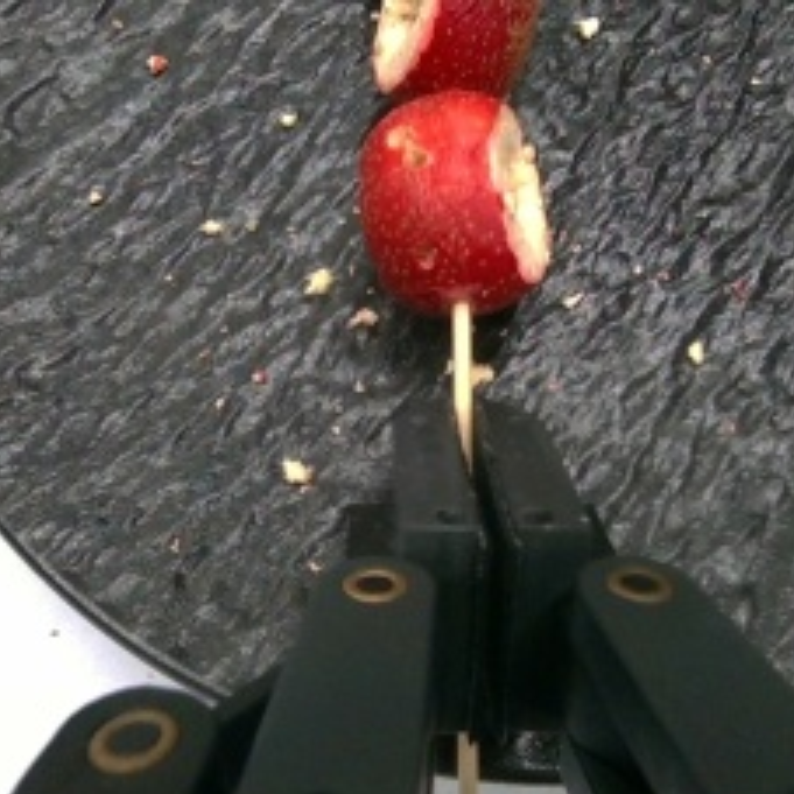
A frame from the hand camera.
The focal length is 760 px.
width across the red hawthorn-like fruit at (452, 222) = 2.2cm
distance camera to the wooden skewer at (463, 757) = 8.2cm
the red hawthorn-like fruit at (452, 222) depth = 8.8cm
